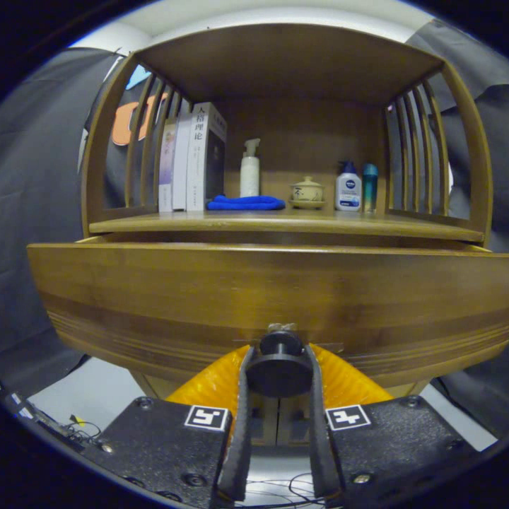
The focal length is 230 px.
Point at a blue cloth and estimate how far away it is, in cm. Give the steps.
Location: (252, 202)
Edge pixels: (210, 202), (284, 203)
Size in pixels = √((284 - 210)² + (203 - 202)²) = 74 px
Real size ≈ 14.8 cm
Distance = focal length × real size / size in pixels = 230 × 14.8 / 74 = 46.0 cm
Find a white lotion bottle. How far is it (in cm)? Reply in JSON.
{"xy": [249, 172], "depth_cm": 49.4}
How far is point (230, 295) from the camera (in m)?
0.137
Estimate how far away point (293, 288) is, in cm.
13.5
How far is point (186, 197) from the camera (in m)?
0.411
